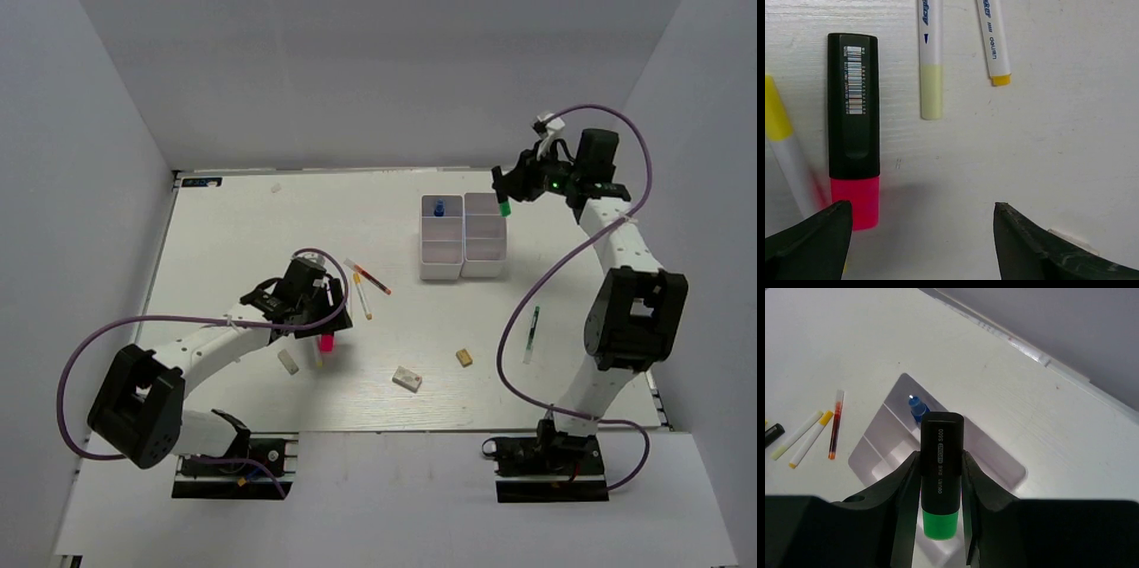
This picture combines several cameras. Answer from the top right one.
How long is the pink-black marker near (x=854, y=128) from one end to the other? The longest side of the pink-black marker near (x=854, y=128) is approximately 4.1 inches.
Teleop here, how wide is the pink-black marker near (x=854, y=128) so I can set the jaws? The width across the pink-black marker near (x=854, y=128) works out to 1.0 inches.
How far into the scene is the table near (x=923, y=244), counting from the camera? From the lens, the table near (x=923, y=244) is about 8.9 inches away.
